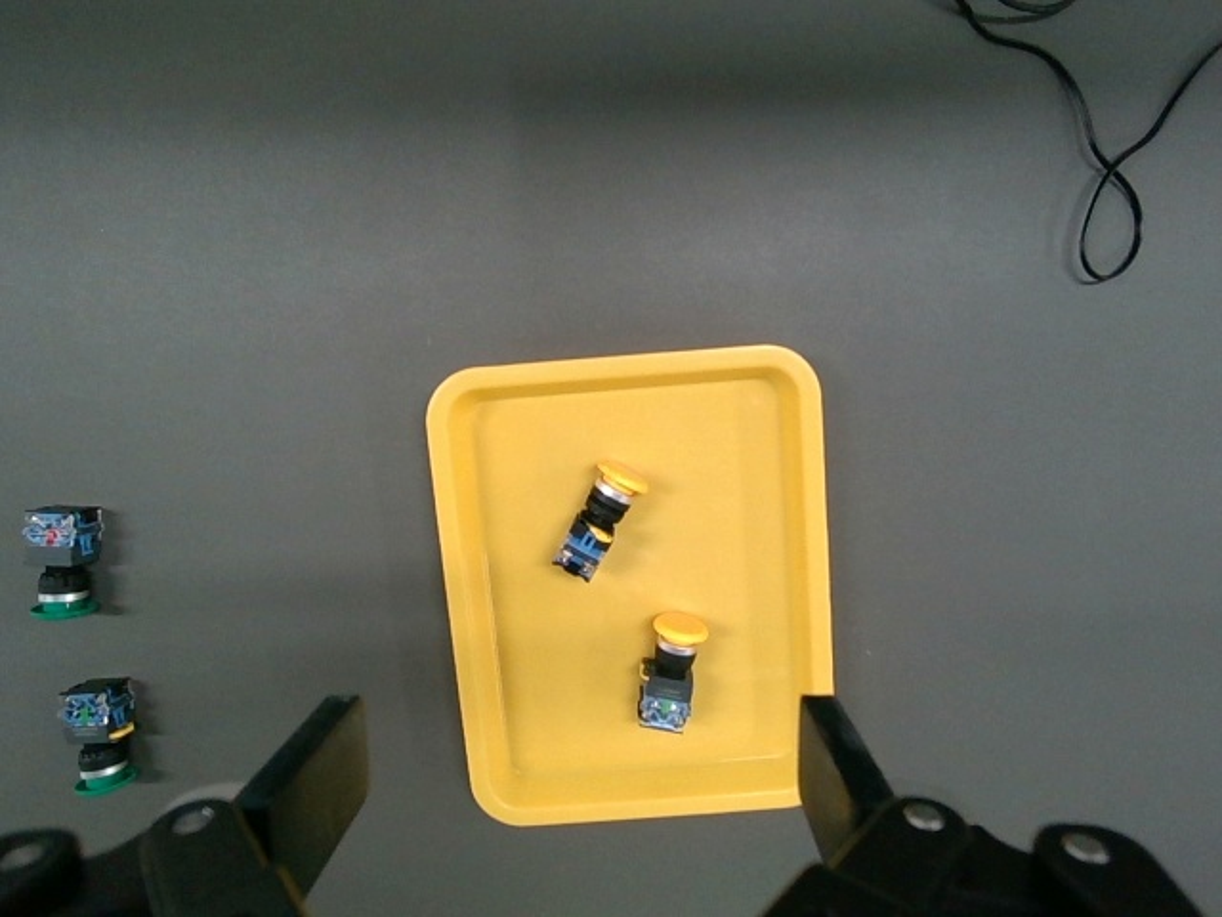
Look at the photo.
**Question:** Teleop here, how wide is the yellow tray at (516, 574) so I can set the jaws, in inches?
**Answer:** roughly 10.5in

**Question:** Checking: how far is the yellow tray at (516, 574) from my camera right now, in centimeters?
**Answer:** Around 54.0cm.

